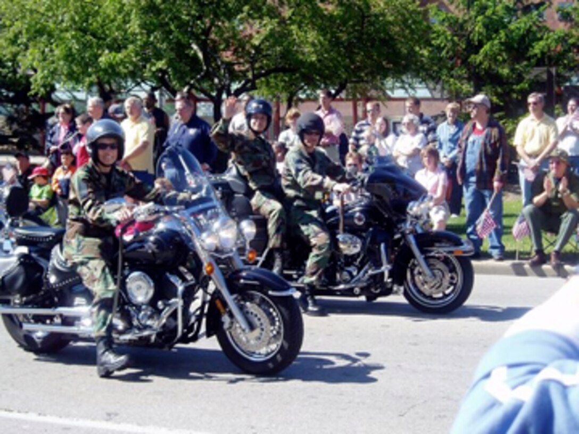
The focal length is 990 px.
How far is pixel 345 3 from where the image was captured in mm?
22516

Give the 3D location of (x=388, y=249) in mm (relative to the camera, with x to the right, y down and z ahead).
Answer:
(890, 295, 8938)

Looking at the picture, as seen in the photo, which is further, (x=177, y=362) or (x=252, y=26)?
(x=252, y=26)

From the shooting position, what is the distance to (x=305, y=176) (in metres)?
8.78

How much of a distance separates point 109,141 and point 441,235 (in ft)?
11.0

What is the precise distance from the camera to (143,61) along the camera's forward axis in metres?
21.2

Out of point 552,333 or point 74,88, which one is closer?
point 552,333

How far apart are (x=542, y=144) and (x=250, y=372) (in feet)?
23.4

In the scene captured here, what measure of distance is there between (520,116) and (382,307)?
19.2 meters

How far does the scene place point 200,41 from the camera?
21.6 m

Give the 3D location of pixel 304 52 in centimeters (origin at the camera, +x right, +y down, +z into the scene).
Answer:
(33, -358, 2155)

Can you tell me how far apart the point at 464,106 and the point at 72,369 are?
70.9 ft

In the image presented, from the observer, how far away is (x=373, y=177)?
904cm

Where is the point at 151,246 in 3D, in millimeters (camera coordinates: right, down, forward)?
(-918, 197, 6617)

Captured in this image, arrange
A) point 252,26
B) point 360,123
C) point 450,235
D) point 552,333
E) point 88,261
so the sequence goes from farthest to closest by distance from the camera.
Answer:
point 252,26, point 360,123, point 450,235, point 88,261, point 552,333

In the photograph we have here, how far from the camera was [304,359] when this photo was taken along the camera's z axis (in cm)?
727

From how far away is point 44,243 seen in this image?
23.8 ft

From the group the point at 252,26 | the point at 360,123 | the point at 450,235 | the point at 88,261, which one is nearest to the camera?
the point at 88,261

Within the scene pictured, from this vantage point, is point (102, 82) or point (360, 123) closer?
point (360, 123)

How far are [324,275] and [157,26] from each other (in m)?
13.0

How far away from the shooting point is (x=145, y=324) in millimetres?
6605

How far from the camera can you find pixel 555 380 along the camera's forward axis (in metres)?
1.27

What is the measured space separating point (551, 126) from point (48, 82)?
43.6ft
